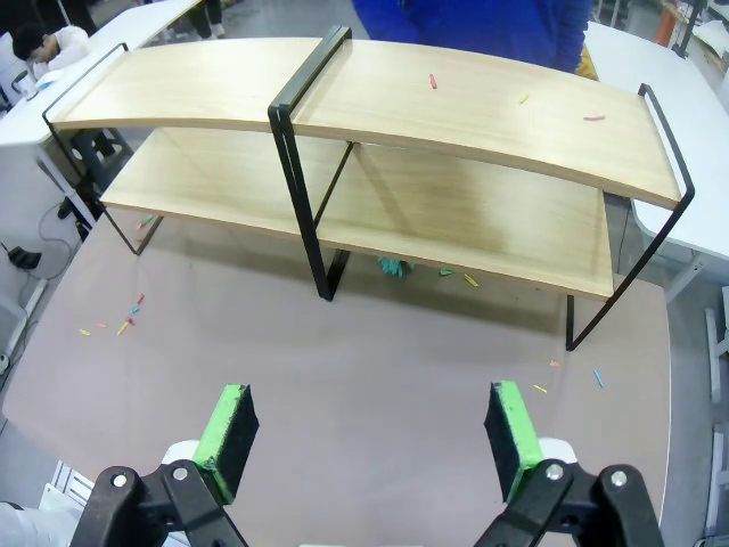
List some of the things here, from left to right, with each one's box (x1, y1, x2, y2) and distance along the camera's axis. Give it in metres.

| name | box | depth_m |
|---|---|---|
| white table | [0, 0, 200, 226] | 1.151 |
| white table | [585, 23, 729, 302] | 0.918 |

